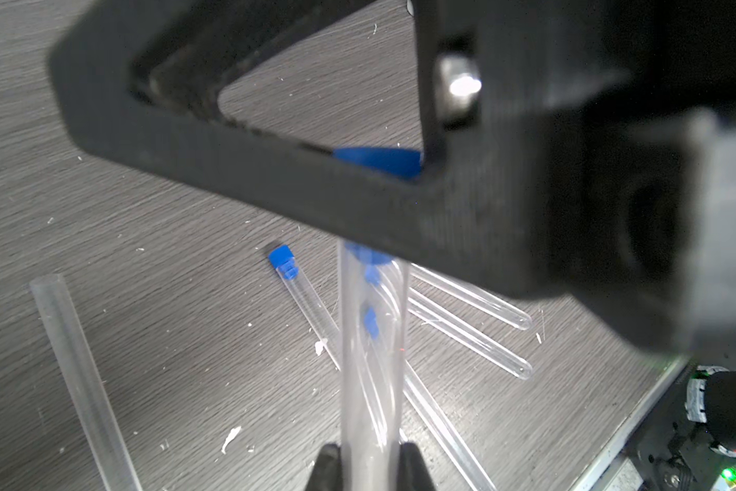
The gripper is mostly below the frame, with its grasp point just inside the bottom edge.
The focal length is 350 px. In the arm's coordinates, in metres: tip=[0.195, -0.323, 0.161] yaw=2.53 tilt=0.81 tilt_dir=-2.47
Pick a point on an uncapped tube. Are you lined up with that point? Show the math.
Uncapped tube: pixel (92, 404)
Spot straight below the gripper: (360, 466)
Gap right in the picture: about -0.117 m
Gap up in the picture: about 0.010 m
Picture right, in the arm's axes = (cos(yaw), sin(yaw)) = (cos(2.53), sin(2.53)) = (-0.819, 0.574)
Picture up, in the arm's axes = (-sin(yaw), cos(yaw)) = (-0.574, -0.819)
Move = gap right * picture right + gap up * picture up = -0.117 * (-0.819, 0.574) + 0.010 * (-0.574, -0.819) = (0.090, -0.075) m
New position = tip + move = (0.195, -0.323) + (0.090, -0.075) = (0.285, -0.398) m
Distance to move = sqrt(0.090^2 + (-0.075)^2) = 0.117 m
Lined up (within 0.02 m)? 0.117 >= 0.02, so no
